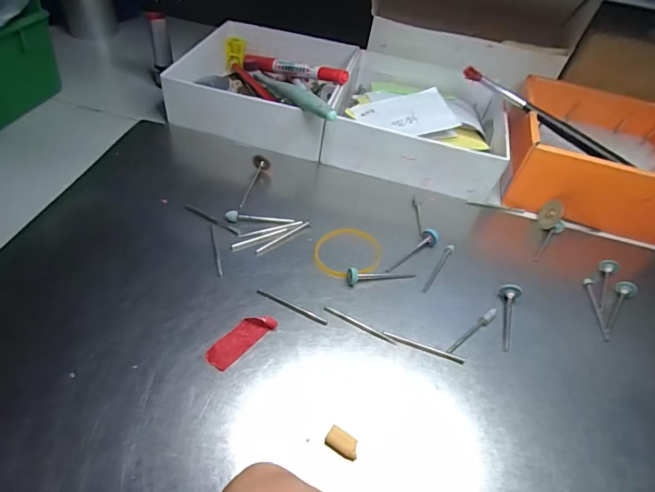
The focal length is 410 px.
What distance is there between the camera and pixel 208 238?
0.822 ft

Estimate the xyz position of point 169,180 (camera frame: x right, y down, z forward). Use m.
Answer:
(-0.114, -0.047, 0.290)

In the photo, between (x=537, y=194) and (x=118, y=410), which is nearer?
(x=118, y=410)

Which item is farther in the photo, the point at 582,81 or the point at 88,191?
the point at 582,81

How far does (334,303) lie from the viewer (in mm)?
229

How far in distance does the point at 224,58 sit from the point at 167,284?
0.275 meters

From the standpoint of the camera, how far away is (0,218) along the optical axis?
1.077ft

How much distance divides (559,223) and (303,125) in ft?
0.640

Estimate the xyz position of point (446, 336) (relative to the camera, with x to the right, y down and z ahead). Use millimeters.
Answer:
(64, 50, 224)

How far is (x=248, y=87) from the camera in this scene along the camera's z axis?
0.388 metres

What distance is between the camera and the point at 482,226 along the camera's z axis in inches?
12.74

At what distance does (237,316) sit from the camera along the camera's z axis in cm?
21.5

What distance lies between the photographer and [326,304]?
229mm

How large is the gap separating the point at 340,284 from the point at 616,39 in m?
0.305

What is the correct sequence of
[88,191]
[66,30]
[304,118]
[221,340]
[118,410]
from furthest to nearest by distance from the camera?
[66,30] → [304,118] → [88,191] → [221,340] → [118,410]

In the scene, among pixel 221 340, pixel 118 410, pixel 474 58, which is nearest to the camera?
pixel 118 410

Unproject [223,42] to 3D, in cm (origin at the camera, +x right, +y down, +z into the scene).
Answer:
(-10.1, -19.5, 40.1)

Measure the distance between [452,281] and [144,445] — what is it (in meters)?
0.189

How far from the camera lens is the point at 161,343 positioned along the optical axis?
197 millimetres

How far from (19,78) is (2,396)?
0.251 meters

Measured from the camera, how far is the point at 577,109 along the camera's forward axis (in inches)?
14.50

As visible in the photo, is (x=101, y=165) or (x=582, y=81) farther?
(x=582, y=81)

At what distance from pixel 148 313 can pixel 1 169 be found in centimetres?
21.8
